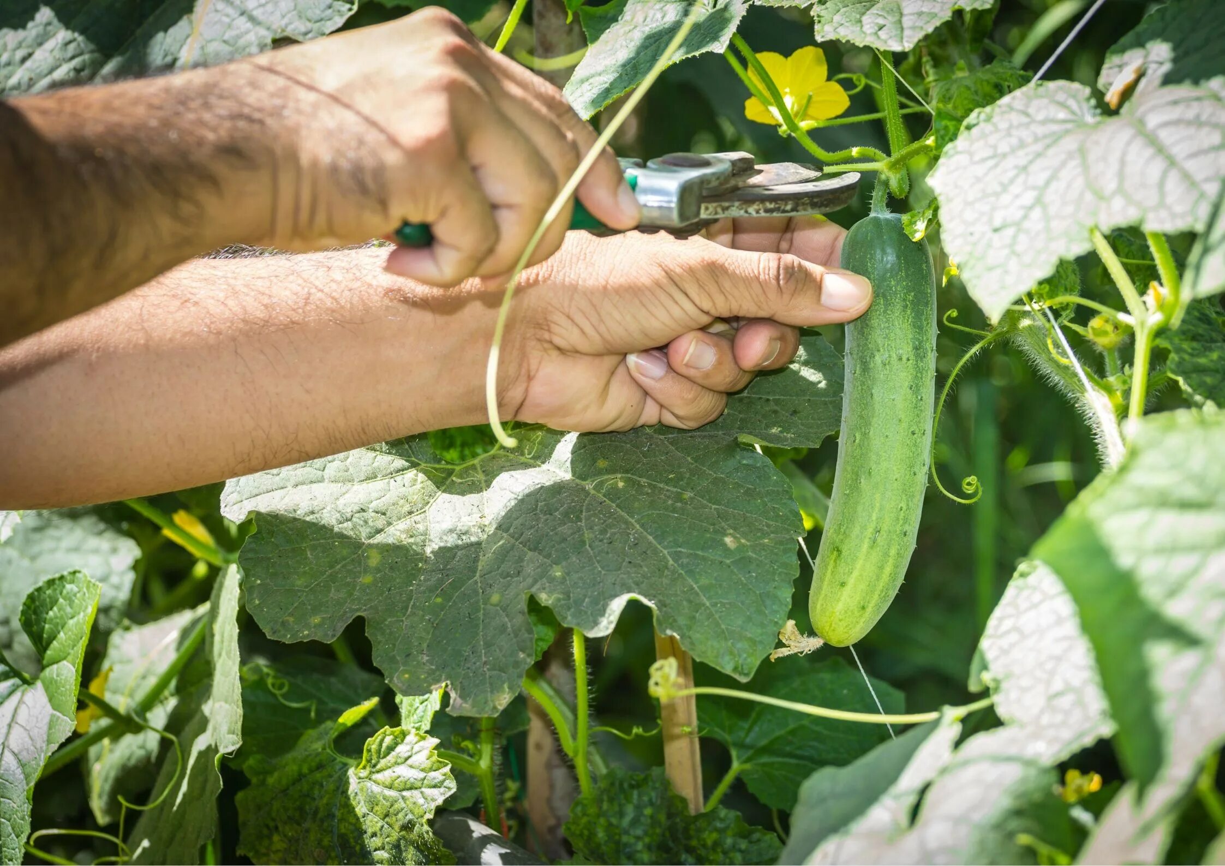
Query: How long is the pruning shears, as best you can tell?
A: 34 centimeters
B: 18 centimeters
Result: B
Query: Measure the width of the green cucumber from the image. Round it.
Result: 3 centimeters
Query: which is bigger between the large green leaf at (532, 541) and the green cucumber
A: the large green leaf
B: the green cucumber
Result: A
